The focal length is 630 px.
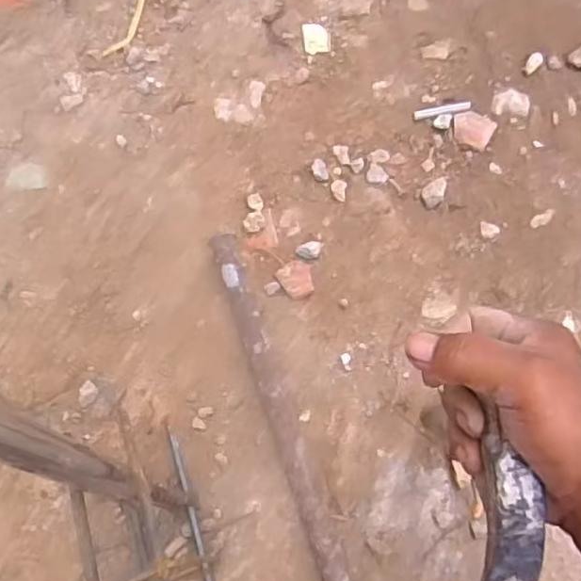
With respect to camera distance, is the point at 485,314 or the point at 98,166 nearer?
the point at 485,314

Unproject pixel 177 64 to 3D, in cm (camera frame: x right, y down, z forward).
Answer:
(-12.4, -24.8, 69.5)

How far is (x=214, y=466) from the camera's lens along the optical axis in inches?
22.09

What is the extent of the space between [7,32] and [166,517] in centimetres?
54.4

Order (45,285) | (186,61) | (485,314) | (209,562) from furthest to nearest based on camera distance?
(186,61) > (45,285) > (209,562) > (485,314)

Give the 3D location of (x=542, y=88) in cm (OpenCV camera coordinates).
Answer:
(27.2, -21.7, 68.0)

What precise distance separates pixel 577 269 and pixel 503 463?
15.34 inches

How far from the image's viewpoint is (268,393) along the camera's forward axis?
0.553 m

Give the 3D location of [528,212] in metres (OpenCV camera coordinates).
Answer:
(0.240, -0.079, 0.636)

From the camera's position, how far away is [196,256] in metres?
0.619

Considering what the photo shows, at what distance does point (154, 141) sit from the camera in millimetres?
664

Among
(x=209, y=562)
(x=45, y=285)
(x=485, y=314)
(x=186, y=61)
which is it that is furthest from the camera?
(x=186, y=61)

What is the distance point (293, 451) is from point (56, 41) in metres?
0.513

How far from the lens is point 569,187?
2.117 feet

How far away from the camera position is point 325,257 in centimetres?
62.5

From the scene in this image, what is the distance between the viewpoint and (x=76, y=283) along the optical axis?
616 millimetres

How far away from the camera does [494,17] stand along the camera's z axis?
2.327 feet

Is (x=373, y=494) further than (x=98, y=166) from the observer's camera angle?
No

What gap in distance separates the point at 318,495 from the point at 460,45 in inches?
19.75

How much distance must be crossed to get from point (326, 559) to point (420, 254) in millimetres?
294

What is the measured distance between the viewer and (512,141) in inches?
25.97

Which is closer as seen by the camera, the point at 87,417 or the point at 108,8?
the point at 87,417

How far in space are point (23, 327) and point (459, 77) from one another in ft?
1.709
